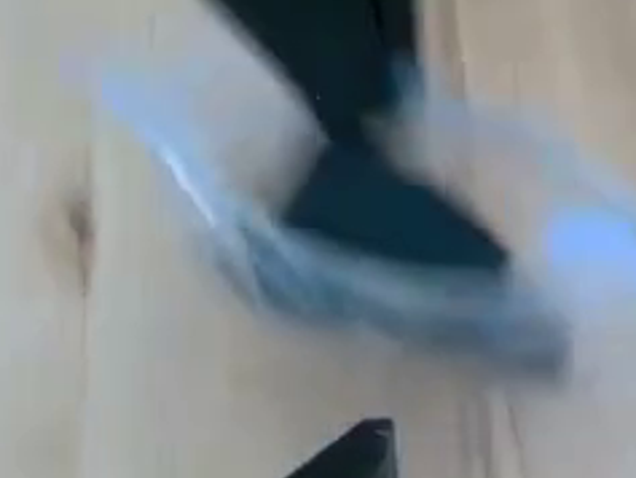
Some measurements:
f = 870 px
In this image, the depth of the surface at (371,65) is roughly 0.14 meters.
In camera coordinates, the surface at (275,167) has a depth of 0.32 meters.
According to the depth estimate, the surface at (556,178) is 0.31 meters from the camera.
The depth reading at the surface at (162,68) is 0.34 meters.
